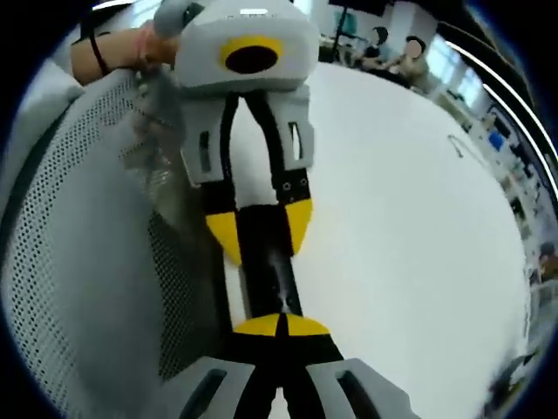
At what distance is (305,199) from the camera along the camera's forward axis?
137mm

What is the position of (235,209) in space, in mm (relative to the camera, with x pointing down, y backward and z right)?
(-12, -137, -33)

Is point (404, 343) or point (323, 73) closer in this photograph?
point (404, 343)

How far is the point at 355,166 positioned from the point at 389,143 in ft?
0.394

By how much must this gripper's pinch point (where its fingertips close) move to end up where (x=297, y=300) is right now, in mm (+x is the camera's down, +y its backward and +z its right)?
(5, -11, 3)

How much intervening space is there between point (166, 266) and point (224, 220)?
87 millimetres

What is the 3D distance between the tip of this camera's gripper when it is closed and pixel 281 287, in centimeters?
1.5

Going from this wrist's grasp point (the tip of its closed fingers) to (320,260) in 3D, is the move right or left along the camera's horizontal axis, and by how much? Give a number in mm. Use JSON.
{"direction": "right", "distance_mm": 25}

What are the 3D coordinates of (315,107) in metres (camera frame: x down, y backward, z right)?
(-0.211, -0.281, 0.064)

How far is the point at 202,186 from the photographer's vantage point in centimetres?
12.1

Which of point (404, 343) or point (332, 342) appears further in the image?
point (404, 343)

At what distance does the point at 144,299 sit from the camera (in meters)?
0.112

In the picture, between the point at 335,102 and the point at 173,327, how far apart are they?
43.5 cm

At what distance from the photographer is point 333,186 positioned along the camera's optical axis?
0.655ft

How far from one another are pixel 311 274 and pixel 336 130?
224 mm

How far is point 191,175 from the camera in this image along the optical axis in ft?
0.380

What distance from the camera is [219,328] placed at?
0.154 meters

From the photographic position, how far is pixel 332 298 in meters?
0.146

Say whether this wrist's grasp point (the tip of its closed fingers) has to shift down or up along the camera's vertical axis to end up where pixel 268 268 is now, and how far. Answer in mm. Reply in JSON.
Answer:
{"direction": "up", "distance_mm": 21}

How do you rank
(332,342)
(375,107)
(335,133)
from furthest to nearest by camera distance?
(375,107), (335,133), (332,342)

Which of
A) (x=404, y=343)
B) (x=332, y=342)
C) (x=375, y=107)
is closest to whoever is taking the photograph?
(x=332, y=342)

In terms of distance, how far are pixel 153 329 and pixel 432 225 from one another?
0.335 metres

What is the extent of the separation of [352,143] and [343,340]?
253mm

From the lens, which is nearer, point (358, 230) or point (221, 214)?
point (221, 214)

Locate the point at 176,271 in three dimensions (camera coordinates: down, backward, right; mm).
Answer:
(47, -159, -103)

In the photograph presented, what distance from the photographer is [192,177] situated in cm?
11.6

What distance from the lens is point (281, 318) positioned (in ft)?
0.338
